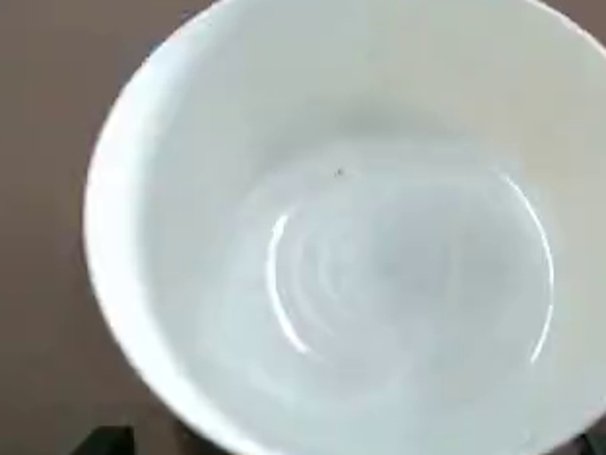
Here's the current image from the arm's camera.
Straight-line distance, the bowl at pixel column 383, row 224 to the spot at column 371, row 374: 0.04 m.
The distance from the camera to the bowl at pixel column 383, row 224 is 0.19 m.
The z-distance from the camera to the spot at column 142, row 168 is 0.16 m.
